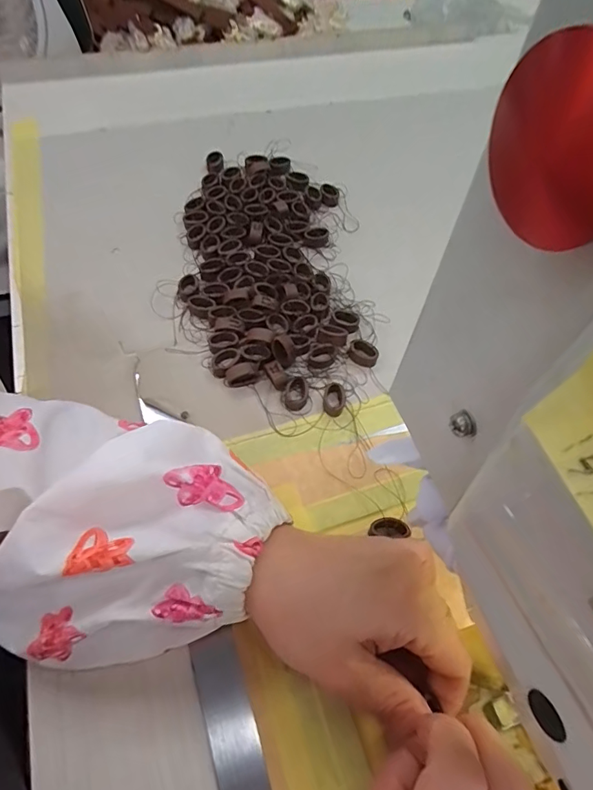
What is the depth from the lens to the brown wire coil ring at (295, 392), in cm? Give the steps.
Edge pixels: (297, 375), (297, 413)
Real span parallel to the image plane ≈ 2.4 cm
Span in pixels = 413 − 375 = 38 px
Focal length ≈ 470 px
Depth = focal length × real span / span in pixels = 470 × 2.4 / 38 = 29.7 cm
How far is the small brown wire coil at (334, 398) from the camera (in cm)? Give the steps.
Edge pixels: (334, 382), (334, 418)
Real span parallel to the image plane ≈ 2.3 cm
Span in pixels = 418 − 382 = 36 px
Depth = focal length × real span / span in pixels = 470 × 2.3 / 36 = 30.0 cm
